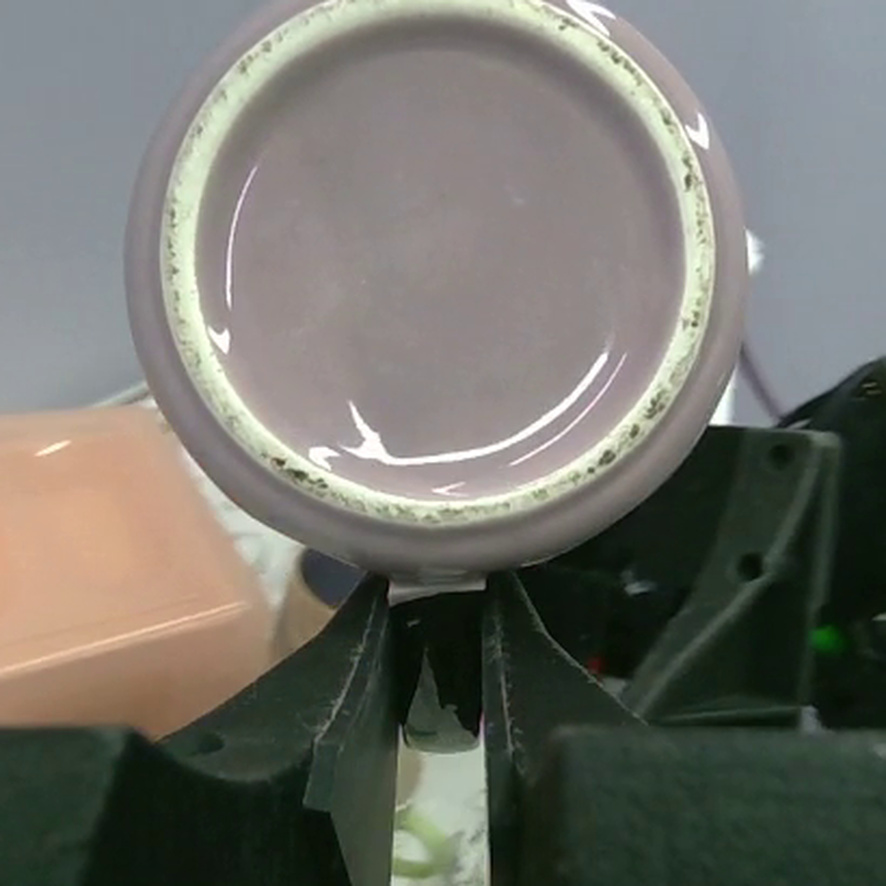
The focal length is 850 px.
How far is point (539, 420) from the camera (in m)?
0.116
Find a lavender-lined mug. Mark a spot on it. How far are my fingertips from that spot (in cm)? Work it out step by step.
Where the fingertips would meet: pixel (444, 584), depth ≈ 14.9 cm
Lavender-lined mug: pixel (435, 249), depth ≈ 11.5 cm
Ahead = object depth - fingertip depth = 11.5 - 14.9 = -3.4 cm
Right of the fingertips ≈ 0.0 cm
Down from the fingertips ≈ -5.0 cm
Straight-line distance = sqrt(ahead^2 + right^2 + down^2) = sqrt((-3.4)^2 + 0.0^2 + (-5.0)^2) = 6.0 cm
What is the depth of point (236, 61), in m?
0.109
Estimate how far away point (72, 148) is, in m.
0.654
